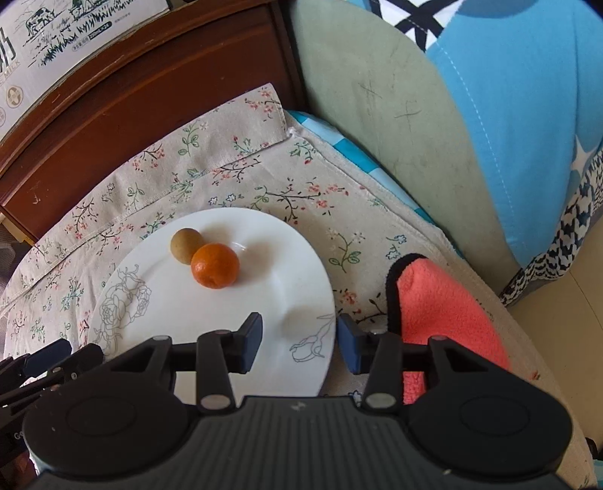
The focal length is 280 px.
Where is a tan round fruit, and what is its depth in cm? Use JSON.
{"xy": [187, 245], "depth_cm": 20.5}
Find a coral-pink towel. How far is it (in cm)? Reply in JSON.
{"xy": [445, 308], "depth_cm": 13.2}
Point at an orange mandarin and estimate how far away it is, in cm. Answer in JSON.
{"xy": [214, 265], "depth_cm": 17.9}
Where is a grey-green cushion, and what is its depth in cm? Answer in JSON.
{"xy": [384, 124], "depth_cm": 20.5}
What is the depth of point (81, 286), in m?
0.238
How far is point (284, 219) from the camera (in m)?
0.229
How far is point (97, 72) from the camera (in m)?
0.178
